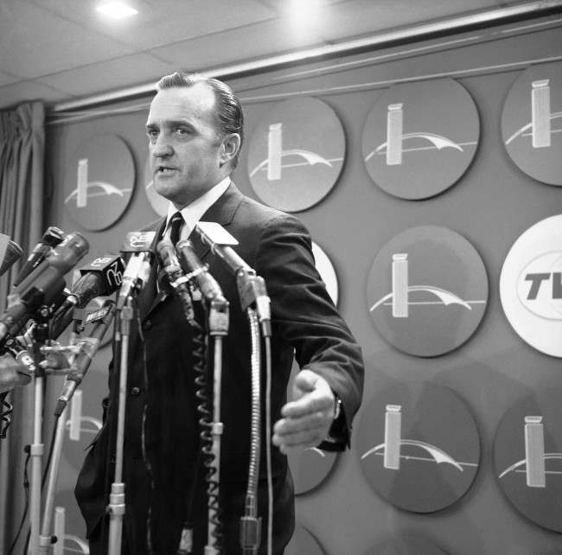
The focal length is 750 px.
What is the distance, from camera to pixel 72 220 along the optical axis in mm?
3680

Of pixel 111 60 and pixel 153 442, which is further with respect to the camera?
pixel 111 60

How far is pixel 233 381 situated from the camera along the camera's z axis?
1.39 metres

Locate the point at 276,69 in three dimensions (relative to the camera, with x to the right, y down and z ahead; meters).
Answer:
(-0.02, -0.86, 3.09)

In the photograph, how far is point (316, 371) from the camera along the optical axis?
1113mm

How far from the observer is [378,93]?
9.31 ft

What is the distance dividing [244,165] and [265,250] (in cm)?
176

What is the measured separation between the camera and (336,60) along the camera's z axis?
116 inches

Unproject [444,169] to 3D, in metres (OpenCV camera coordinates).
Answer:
(0.58, -0.38, 2.63)

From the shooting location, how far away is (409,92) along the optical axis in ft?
8.98

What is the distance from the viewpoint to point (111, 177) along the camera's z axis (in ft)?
11.6

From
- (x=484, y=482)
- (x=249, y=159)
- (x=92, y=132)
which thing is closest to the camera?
(x=484, y=482)

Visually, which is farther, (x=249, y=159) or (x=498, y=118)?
(x=249, y=159)

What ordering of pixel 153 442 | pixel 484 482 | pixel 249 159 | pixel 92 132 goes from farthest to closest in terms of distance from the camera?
pixel 92 132
pixel 249 159
pixel 484 482
pixel 153 442

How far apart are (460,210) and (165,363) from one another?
60.7 inches

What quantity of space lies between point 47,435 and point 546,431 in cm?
235

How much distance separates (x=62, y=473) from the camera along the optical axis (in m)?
3.53

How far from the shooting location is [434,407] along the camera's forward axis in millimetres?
2592

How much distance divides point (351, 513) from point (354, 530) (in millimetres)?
59

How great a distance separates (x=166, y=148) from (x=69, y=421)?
7.62 ft

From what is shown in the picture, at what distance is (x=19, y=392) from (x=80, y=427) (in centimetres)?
41

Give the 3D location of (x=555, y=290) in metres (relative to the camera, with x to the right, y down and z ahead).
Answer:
(0.89, 0.04, 2.42)

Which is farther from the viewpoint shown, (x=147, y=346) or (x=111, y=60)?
(x=111, y=60)
